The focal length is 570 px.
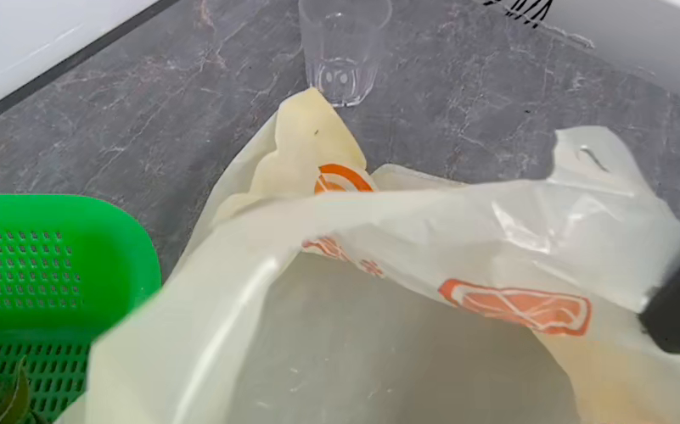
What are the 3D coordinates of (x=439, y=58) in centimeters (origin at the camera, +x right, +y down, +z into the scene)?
(10.5, -15.4, 59.4)

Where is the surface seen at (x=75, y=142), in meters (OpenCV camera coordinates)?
(-0.237, -0.060, 0.498)

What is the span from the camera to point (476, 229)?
17.9 centimetres

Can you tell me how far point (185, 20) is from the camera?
60.1cm

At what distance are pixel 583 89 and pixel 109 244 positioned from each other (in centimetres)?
47.6

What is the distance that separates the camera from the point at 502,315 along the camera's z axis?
19.9 centimetres

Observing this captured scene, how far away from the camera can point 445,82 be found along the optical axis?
575 mm

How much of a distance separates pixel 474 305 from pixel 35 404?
309mm

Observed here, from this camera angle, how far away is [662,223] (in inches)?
7.36

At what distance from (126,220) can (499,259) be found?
244 millimetres

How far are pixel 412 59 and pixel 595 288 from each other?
1.431ft

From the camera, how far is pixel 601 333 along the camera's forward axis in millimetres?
208

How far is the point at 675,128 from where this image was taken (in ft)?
1.836

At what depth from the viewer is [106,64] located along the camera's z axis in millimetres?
555

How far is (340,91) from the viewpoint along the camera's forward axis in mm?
536

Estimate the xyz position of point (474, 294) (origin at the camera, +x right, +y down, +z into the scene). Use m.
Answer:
(0.043, 0.024, 0.191)
